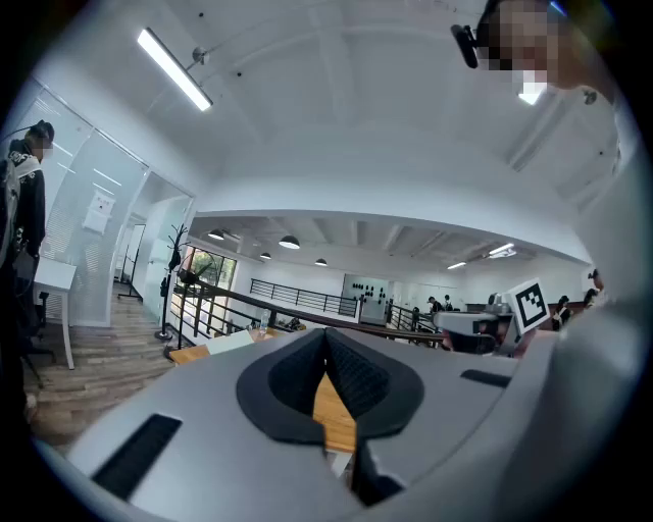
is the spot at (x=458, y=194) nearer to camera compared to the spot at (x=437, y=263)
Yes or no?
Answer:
Yes
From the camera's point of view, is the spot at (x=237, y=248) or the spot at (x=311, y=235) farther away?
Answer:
spot at (x=311, y=235)
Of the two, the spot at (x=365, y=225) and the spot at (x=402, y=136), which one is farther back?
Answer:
spot at (x=365, y=225)
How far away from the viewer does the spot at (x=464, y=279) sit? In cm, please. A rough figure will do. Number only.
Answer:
559
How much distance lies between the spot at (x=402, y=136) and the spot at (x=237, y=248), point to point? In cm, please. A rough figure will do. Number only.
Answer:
632
